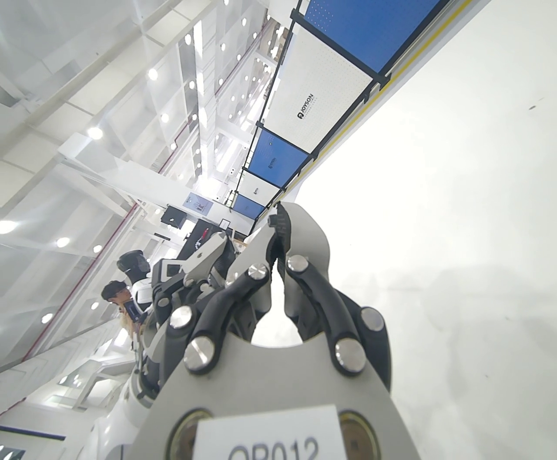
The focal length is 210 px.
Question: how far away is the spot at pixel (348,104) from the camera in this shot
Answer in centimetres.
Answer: Approximately 227.7 cm

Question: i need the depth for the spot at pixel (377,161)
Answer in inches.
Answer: Approximately 12.3 in

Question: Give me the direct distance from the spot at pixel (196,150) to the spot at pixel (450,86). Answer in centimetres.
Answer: Approximately 756.3 cm

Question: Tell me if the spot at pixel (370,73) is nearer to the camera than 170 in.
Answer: Yes

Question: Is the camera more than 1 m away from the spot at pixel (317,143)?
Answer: Yes

